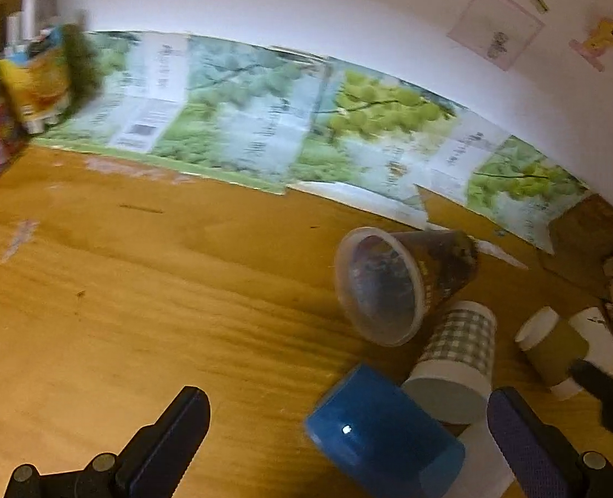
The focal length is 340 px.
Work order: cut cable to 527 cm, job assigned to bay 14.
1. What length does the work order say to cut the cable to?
The work order says to cut the cable to 527 cm.
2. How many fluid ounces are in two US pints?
Two US pints are 32 US fluid ounces.
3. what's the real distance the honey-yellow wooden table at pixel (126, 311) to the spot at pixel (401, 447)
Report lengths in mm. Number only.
226
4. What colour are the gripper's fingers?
Black.
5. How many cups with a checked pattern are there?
There is one cup with a checked pattern.
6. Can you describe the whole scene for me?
Several cups lie on their sides on a wooden surface, grouped towards the right. Behind them, sheets printed with green leaves run along the bottom of a pale wall. Two gripper fingers reach in from the bottom of the view.
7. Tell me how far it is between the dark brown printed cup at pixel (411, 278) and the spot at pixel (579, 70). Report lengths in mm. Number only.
289
